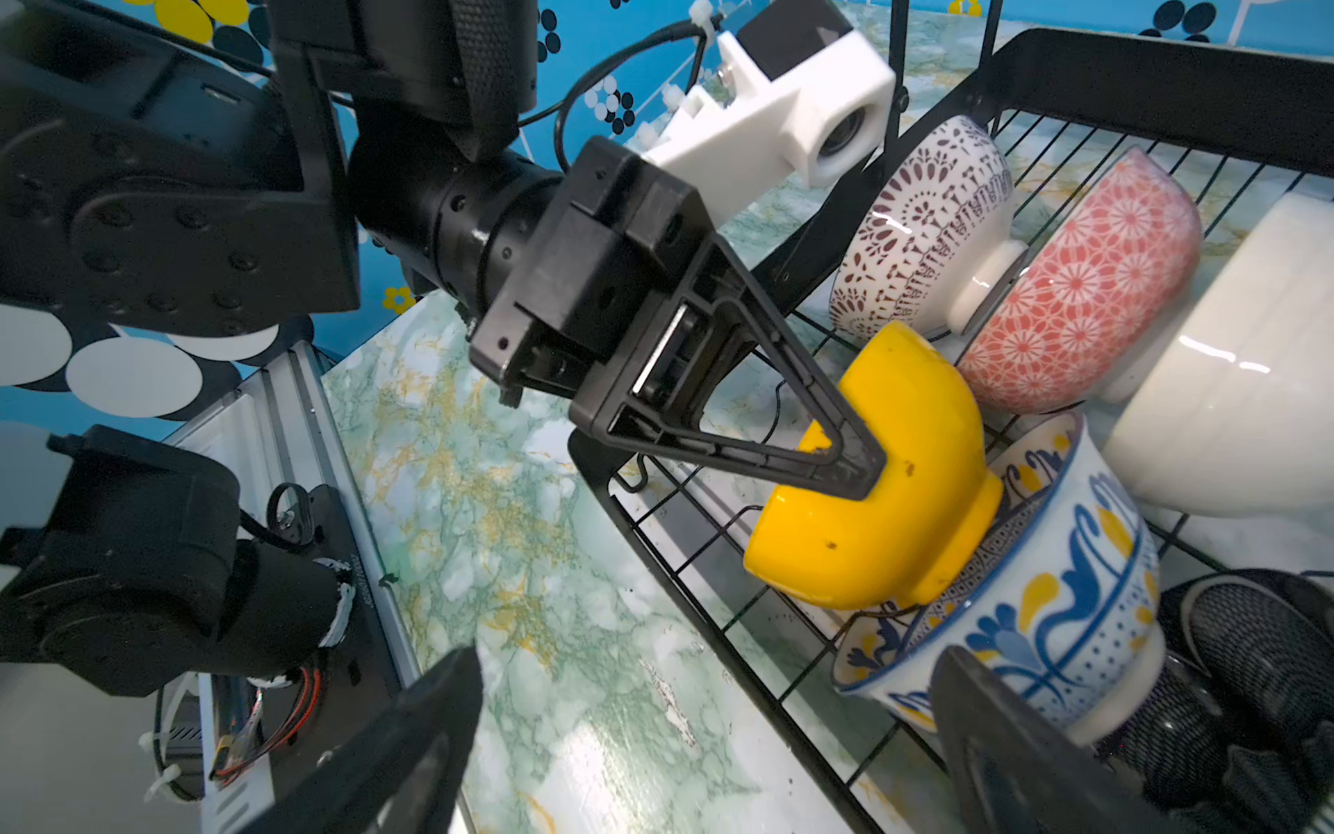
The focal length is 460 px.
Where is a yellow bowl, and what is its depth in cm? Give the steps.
Location: (902, 506)
Edges: (809, 602), (953, 367)
Size in the image = sqrt((953 - 809)**2 + (602 - 367)**2) = 276 px
True size ~ 8.6 cm
Depth = focal length * true size / size in the image = 460 * 8.6 / 276 = 14.3 cm
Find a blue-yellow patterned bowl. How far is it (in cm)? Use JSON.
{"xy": [1046, 600], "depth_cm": 11.4}
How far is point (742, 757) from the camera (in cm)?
21.0
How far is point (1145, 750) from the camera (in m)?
0.160
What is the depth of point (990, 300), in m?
0.229
